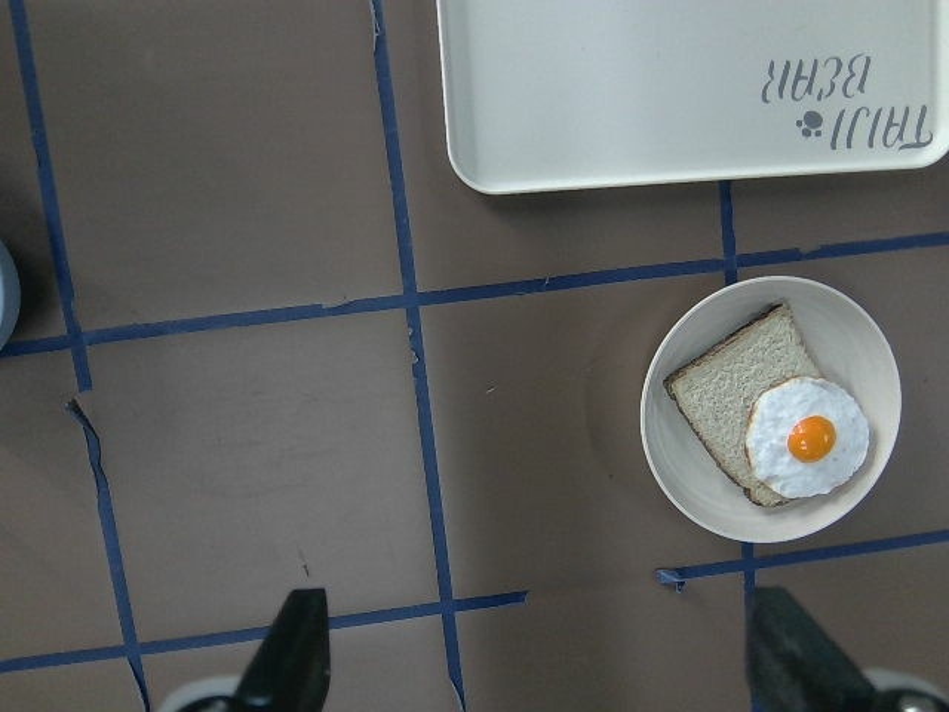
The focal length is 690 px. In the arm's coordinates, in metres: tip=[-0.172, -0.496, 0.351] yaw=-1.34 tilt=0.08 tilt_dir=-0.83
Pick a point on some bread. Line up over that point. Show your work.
Bread: pixel (716, 389)
Spot straight below the gripper: (464, 401)
Gap right in the image ≈ 0.186 m
Gap up in the image ≈ 0.006 m
Image right, in the arm's axes = (cos(yaw), sin(yaw)) = (cos(-1.34), sin(-1.34)) = (0.229, -0.973)
Image up, in the arm's axes = (-sin(yaw), cos(yaw)) = (0.973, 0.229)
Move = gap right × image right + gap up × image up = 0.186 × (0.229, -0.973) + 0.006 × (0.973, 0.229) = (0.048, -0.180) m
Goal = tip + move = (-0.172, -0.496) + (0.048, -0.180) = (-0.124, -0.676) m
Length of the move = √(0.048² + (-0.180)²) = 0.186 m
Lined up already (within 0.02 m)? 0.186 ≥ 0.02, so no
